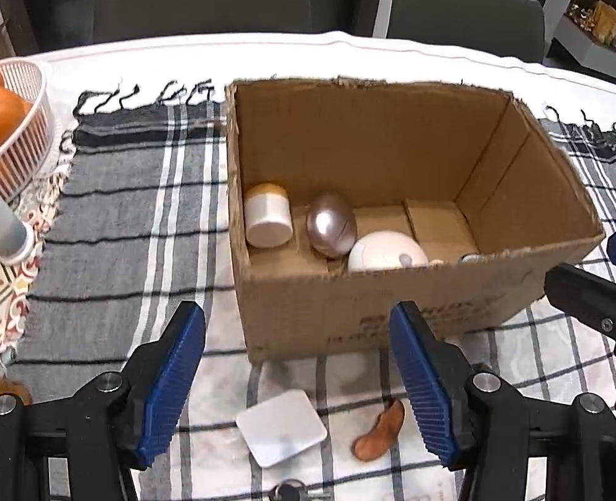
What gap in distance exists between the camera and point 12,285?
29.1cm

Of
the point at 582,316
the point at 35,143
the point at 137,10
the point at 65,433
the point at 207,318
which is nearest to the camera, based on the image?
the point at 65,433

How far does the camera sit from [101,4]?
464 mm

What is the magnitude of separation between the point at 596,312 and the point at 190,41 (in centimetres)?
61.3

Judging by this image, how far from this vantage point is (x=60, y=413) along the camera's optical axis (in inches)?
2.71

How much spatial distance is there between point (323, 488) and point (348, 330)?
0.129 meters

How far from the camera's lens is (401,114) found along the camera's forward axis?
272 mm

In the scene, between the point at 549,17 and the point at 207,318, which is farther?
the point at 549,17

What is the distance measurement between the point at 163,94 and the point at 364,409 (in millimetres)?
430

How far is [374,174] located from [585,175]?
374mm

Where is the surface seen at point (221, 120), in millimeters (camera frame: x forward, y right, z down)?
(421, -102, -151)

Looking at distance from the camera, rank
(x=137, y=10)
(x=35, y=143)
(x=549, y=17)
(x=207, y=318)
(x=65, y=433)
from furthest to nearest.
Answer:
(x=549, y=17), (x=137, y=10), (x=35, y=143), (x=207, y=318), (x=65, y=433)

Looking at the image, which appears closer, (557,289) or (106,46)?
(557,289)

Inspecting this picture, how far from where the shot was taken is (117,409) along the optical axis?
73 mm

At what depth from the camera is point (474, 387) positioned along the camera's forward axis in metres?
0.079

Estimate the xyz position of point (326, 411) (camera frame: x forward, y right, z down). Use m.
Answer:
(0.276, 0.015, 0.124)

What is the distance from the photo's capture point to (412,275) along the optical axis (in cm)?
17.4

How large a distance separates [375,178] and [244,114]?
0.136 m

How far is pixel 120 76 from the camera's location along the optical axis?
0.459m

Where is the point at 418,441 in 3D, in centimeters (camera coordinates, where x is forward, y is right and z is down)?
(26.7, 8.7, 15.3)

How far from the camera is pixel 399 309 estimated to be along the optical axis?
114 millimetres

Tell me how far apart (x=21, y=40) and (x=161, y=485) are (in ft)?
5.897

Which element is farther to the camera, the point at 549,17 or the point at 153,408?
the point at 549,17
